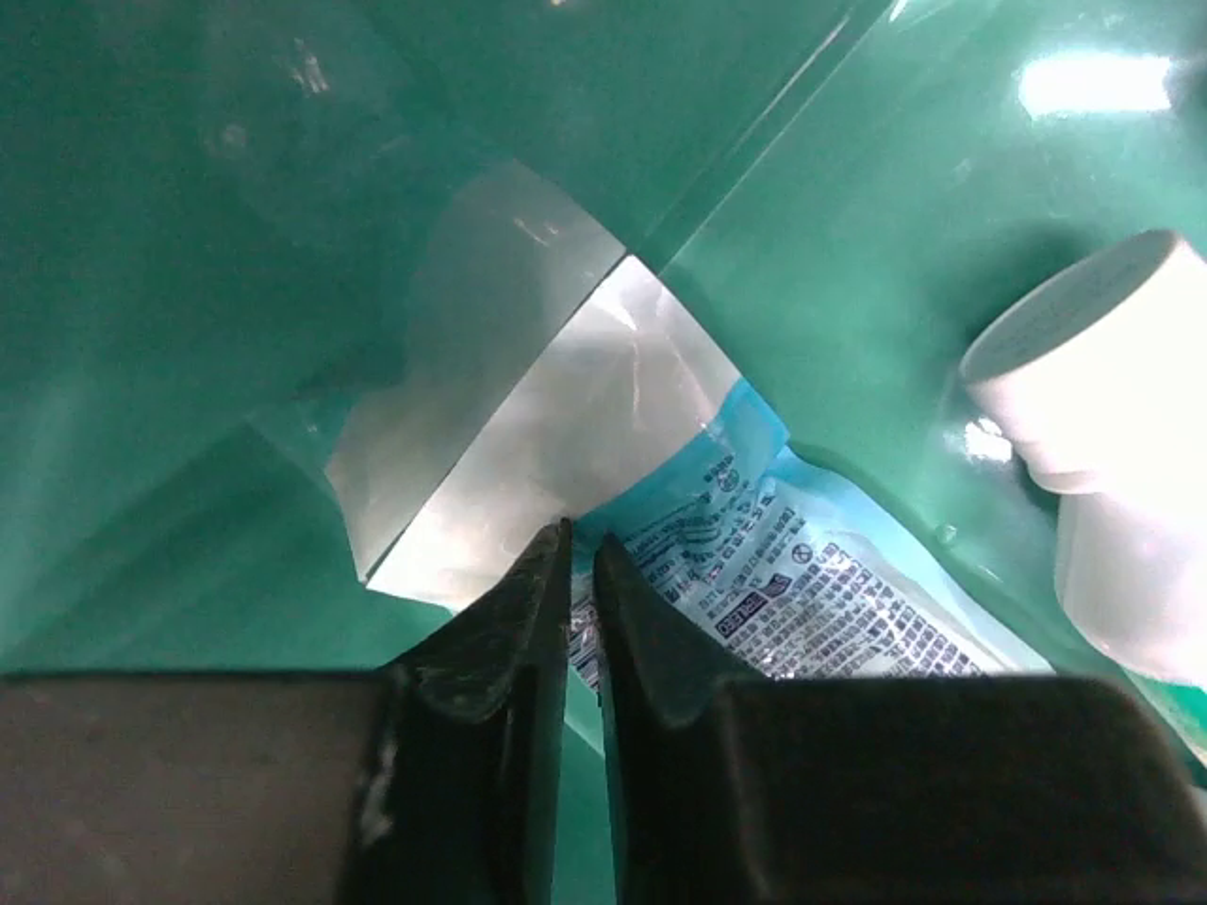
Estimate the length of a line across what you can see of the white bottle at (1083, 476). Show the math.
Physical size ≈ 4.9 cm
Endpoints: (1083, 261), (1083, 632)
Apparent size = 632 - 261 = 371 px
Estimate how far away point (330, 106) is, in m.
0.145
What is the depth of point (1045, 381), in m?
0.087
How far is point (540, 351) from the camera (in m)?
0.135
